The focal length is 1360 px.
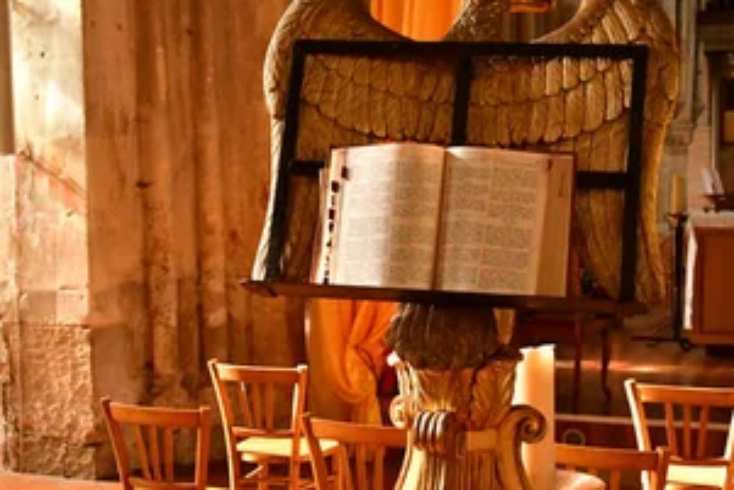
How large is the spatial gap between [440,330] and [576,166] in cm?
40

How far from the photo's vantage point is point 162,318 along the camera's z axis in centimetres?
652

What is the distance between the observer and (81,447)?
20.6 feet

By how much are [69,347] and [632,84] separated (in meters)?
4.28

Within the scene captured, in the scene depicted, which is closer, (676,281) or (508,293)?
(508,293)

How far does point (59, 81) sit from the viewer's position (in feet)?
20.3

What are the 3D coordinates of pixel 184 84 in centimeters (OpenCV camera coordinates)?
(-88, -78, 655)

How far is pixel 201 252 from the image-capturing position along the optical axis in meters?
6.66

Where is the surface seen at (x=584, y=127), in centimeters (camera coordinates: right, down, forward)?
(41, -22, 256)

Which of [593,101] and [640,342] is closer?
[593,101]

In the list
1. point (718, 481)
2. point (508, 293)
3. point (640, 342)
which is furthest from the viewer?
point (640, 342)

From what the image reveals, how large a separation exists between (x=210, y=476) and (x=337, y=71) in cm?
400

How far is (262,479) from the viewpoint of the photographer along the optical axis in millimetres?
4697

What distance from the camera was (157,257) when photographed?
21.4 feet

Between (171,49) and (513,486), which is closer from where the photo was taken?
(513,486)

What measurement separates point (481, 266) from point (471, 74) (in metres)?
0.46

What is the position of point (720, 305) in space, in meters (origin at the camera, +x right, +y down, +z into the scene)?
(2.24, 0.38, 8.65)

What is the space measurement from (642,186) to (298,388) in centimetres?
231

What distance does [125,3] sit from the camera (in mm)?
6344

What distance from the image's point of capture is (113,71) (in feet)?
20.6

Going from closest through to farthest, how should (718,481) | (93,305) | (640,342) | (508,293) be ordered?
(508,293) → (718,481) → (93,305) → (640,342)

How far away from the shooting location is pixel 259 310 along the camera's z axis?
6.74m

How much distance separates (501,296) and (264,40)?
14.5 ft
